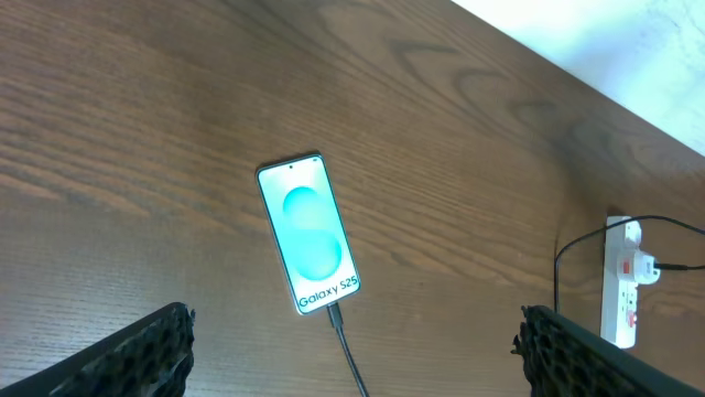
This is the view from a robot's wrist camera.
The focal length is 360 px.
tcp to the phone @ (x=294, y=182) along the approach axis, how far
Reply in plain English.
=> 9.8 in ahead.
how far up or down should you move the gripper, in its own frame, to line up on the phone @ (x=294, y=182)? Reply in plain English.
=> You'd move 2.6 in down.
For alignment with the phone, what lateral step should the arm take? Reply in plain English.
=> Close to 2.3 in to the left.
